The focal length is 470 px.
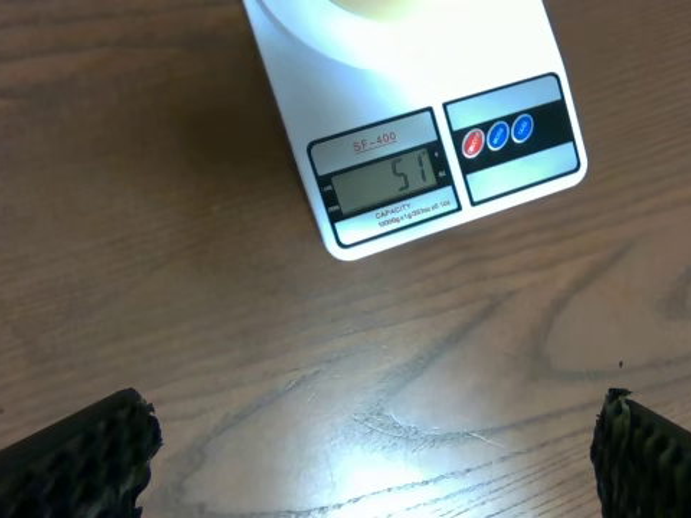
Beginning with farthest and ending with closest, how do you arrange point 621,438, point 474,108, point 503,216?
point 503,216, point 474,108, point 621,438

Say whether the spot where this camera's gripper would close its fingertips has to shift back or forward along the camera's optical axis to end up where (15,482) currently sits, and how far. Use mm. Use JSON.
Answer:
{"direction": "back", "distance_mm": 30}

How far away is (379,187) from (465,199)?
0.152 ft

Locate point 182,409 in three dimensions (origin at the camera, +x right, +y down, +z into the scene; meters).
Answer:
(-0.082, 0.077, 0.244)

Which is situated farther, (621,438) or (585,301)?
(585,301)

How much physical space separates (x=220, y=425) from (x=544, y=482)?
0.18 m

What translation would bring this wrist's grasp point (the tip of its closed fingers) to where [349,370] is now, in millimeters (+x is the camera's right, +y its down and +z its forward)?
(-4, 26, 156)

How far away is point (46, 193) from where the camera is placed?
0.796 ft

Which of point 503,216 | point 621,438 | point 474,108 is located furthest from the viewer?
point 503,216

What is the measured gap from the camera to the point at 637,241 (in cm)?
26.5

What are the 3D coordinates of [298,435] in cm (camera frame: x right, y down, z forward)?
(-2.4, 9.3, 24.8)

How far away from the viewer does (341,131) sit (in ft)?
0.76

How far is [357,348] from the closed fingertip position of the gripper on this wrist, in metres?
0.16

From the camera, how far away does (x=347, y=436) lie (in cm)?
24.9

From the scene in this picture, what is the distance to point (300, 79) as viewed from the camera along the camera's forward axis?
230mm

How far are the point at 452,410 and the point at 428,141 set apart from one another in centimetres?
14.6

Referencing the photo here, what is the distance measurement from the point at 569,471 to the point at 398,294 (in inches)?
5.64

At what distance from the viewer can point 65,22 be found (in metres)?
0.25

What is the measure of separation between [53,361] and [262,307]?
104 mm

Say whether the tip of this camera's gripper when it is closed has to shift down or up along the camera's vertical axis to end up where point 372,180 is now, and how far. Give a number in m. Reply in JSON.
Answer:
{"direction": "up", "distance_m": 0.073}

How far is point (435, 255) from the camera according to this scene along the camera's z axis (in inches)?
10.08

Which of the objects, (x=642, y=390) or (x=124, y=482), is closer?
(x=124, y=482)

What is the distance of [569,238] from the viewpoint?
0.860ft

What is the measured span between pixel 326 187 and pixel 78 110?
0.433 ft

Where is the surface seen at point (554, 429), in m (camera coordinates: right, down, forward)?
(0.120, 0.098, 0.258)

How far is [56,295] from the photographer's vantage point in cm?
24.1

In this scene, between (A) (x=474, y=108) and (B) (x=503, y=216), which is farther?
(B) (x=503, y=216)
